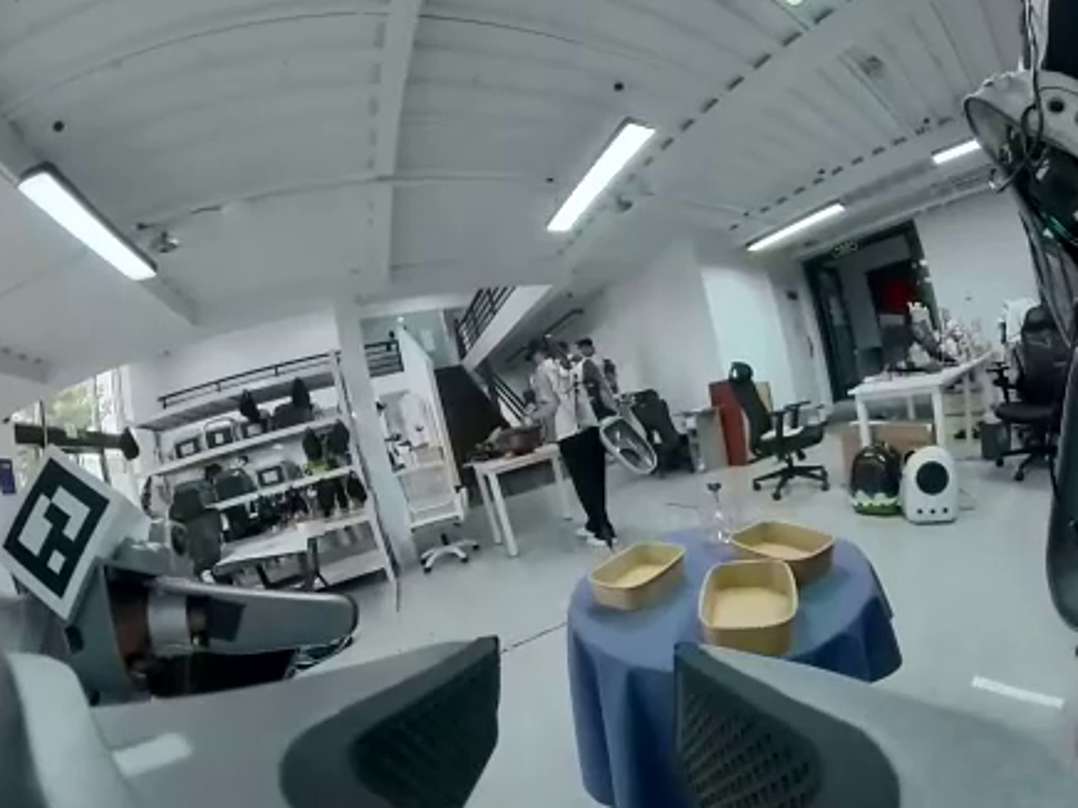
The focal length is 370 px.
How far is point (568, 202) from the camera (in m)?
2.226
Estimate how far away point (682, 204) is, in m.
3.221
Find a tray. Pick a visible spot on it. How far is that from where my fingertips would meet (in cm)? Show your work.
Where the fingertips would meet: pixel (560, 638), depth: about 10.7 cm
Tray: pixel (623, 571), depth: about 65.8 cm
Ahead = object depth - fingertip depth = 65.8 - 10.7 = 55.1 cm
Right of the fingertips: about 7.9 cm
Down from the fingertips: about 14.4 cm
Straight-line distance = sqrt(ahead^2 + right^2 + down^2) = sqrt(55.1^2 + 7.9^2 + 14.4^2) = 57.5 cm
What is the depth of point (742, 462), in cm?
391.8
